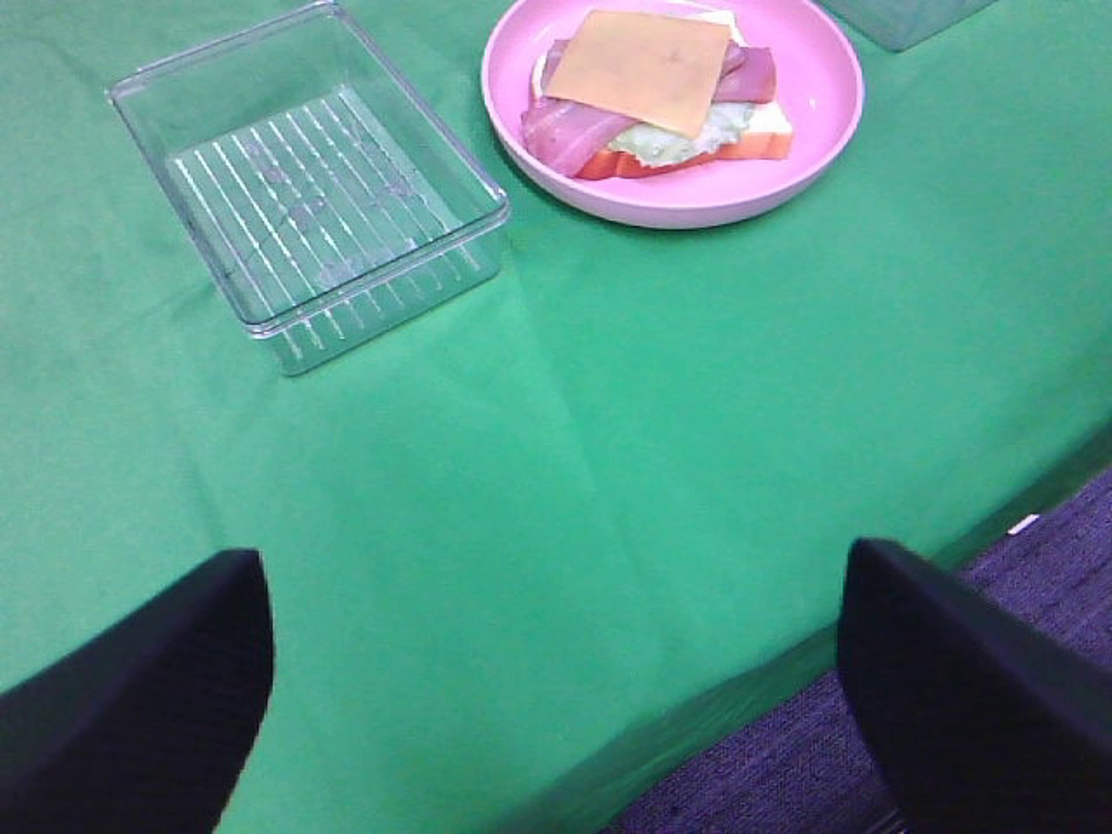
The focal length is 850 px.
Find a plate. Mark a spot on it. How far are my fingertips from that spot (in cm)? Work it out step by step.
Where the fingertips would meet: pixel (552, 604), depth ≈ 12.1 cm
Plate: pixel (820, 87), depth ≈ 49.5 cm
Ahead = object depth - fingertip depth = 49.5 - 12.1 = 37.4 cm
Right of the fingertips ≈ 15.4 cm
Down from the fingertips ≈ -19.9 cm
Total distance = √(ahead² + right² + down²) = √(37.4² + 15.4² + (-19.9)²) = 45.1 cm
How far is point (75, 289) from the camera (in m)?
0.437
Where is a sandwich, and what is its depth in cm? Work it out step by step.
Pixel: (647, 94)
Edges: (530, 99), (775, 83)
Apparent size = √((775 - 530)² + (99 - 83)²) = 246 px
Real size ≈ 13.4 cm
Depth = focal length × real size / apparent size = 850 × 13.4 / 246 = 46.3 cm
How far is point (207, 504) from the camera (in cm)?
37.5
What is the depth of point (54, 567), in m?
0.361
